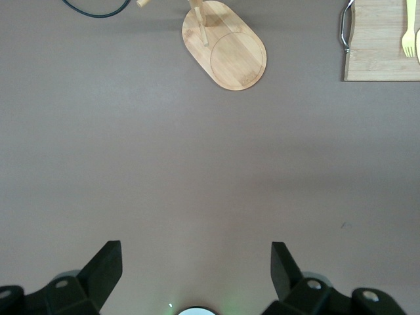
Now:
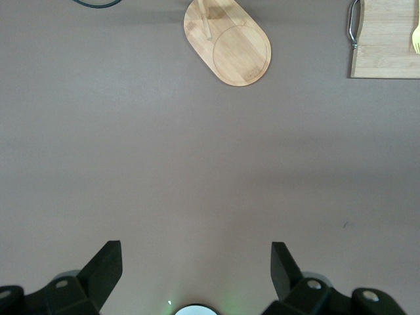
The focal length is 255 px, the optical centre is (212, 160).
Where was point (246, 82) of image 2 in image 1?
[243, 86]
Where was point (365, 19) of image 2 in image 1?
[356, 25]
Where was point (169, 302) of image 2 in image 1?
[170, 305]
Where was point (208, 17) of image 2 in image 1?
[205, 25]
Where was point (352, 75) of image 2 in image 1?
[346, 79]
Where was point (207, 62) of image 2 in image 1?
[204, 67]
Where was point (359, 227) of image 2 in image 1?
[357, 227]
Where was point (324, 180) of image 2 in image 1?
[321, 181]
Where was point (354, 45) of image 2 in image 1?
[347, 50]
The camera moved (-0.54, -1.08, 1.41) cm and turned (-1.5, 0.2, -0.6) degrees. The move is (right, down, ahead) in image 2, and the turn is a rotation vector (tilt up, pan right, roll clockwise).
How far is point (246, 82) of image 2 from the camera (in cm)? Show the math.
Same point in image 1: (243, 86)
Lens distortion: small
With the camera's turn undone = (243, 86) rotated by (1.5, -0.2, 0.6) degrees = (243, 79)
Disparity in x = 243 − 246 = -3 px, too small to triangulate
Depth ≈ 57.7 cm
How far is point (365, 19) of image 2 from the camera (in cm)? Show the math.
Same point in image 1: (356, 25)
Lens distortion: small
With the camera's turn undone = (356, 25) rotated by (1.5, -0.2, 0.6) degrees = (358, 18)
Disparity in x = 358 − 365 = -7 px, too small to triangulate
Depth ≈ 53.4 cm
